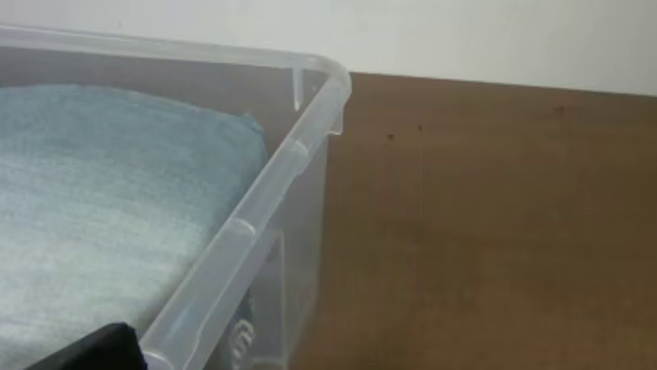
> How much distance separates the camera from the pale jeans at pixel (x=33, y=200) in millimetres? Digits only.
238
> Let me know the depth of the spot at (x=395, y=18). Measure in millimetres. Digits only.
591
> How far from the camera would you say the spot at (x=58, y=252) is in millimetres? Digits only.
223
